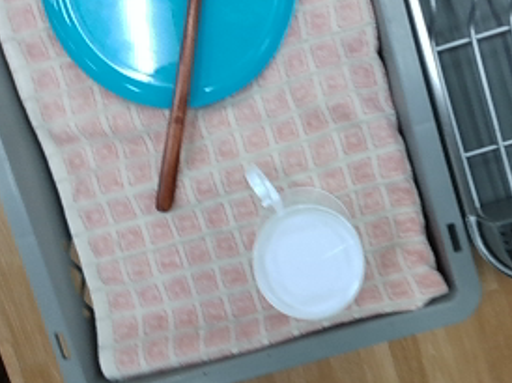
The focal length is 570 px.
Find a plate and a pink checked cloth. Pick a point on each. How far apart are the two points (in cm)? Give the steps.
Plate: pixel (116, 19), depth ≈ 39.6 cm
Pink checked cloth: pixel (178, 301), depth ≈ 42.4 cm
Difference across the image ≈ 20.3 cm
Depth difference = 42.4 - 39.6 = 2.8 cm
Straight-line distance = √(difference across the image² + depth difference²) = √(20.3² + 2.8²) = 20.5 cm
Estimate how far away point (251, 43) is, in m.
0.392
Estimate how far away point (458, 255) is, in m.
0.386
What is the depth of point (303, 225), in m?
0.333
